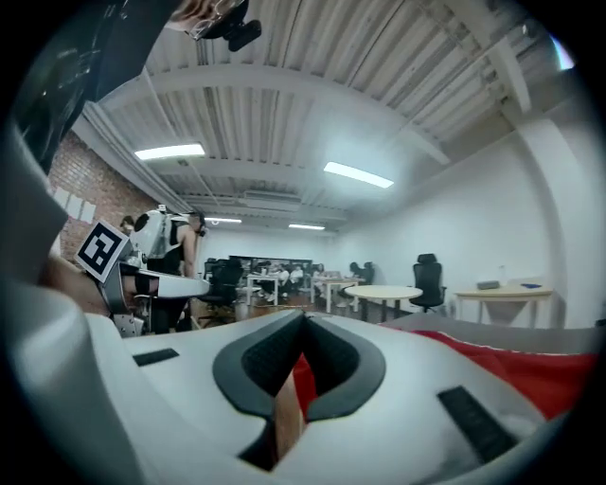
Query: What depth would a depth sensor at the camera report for point x=220, y=191 (feet)? Number only.
Result: 11.9
Query: Does the gap between the lens and point x=250, y=180 exceed 4 feet?
Result: yes
Query: Is the camera more than 5 feet away from point x=374, y=317?
Result: yes
Query: Which is closer to where the photo was taken from, point x=329, y=188 or point x=401, y=124?
Result: point x=401, y=124
Query: What depth would a depth sensor at the camera report for point x=295, y=164 (feet)? Number only.
Result: 8.5
Query: How far does the camera sit from point x=237, y=262 (feet)? Number only.
Result: 9.0
Query: What distance separates point x=374, y=317 from point x=401, y=124 (feet)? Number only.
Result: 10.5
